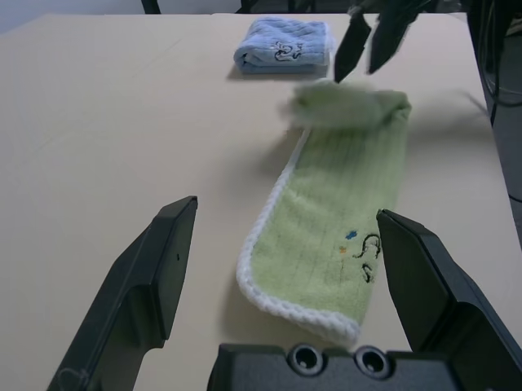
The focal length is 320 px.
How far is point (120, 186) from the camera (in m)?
0.353
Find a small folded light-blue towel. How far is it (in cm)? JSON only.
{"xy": [285, 46], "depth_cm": 46.1}
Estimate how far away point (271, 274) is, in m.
0.260
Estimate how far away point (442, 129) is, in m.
0.378
